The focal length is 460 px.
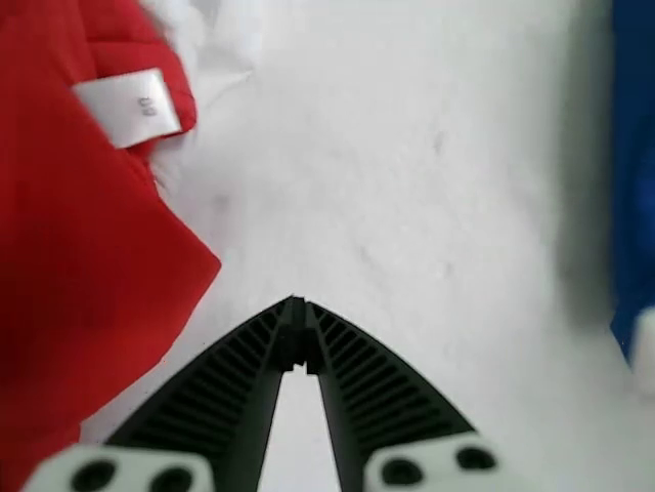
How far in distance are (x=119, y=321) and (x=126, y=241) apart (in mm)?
28

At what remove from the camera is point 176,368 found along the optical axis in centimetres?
18.4

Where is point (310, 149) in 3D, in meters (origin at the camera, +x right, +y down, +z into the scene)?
(-0.006, -0.034, 0.161)

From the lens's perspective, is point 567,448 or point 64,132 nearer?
point 64,132

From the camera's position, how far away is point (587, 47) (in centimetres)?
15.0

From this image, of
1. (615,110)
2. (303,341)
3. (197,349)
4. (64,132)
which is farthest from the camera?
(197,349)

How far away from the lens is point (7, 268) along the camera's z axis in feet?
0.367

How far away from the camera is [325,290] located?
17.3 cm

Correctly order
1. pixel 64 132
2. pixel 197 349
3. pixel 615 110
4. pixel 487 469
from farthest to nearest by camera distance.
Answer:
pixel 197 349
pixel 615 110
pixel 64 132
pixel 487 469

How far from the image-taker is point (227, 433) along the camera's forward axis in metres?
0.084

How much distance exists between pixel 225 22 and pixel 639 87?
0.420ft

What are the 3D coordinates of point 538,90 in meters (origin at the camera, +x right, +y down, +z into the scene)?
(0.070, -0.051, 0.153)

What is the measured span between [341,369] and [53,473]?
2.14 inches

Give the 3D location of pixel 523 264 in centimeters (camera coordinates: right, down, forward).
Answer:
(7.0, 0.7, 16.7)

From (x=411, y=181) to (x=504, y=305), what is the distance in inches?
2.27

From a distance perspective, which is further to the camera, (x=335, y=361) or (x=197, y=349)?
(x=197, y=349)

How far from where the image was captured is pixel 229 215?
0.168 meters

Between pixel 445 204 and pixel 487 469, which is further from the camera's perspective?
pixel 445 204

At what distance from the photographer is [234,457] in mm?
79

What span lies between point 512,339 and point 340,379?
0.101 m

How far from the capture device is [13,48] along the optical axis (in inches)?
3.76

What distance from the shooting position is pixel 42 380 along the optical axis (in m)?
0.133

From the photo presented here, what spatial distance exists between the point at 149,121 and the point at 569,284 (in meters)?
0.148
